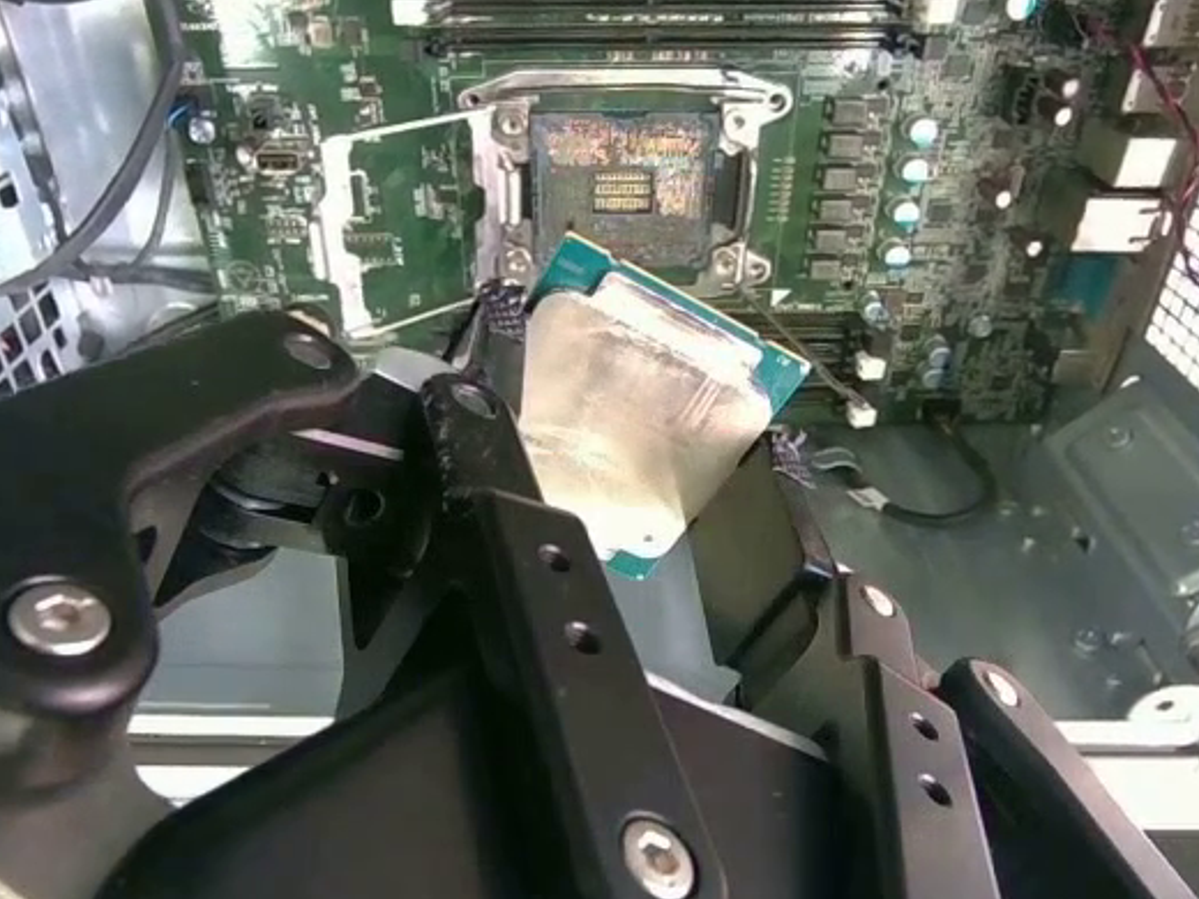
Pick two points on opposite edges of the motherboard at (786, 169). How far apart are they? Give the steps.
True size ≈ 30.2 cm
Endpoints: (185, 169), (1174, 169)
Size in the image = 1174 - 185 = 989 px
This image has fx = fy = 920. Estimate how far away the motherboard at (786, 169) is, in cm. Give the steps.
Depth = focal length · true size / size in the image = 920 · 30.2 / 989 = 28.1 cm
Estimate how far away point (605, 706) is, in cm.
7.2
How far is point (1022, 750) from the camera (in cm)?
10.1
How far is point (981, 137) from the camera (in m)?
0.286
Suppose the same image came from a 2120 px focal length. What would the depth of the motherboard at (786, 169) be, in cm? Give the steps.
Depth = focal length · true size / size in the image = 2120 · 30.2 / 989 = 64.7 cm
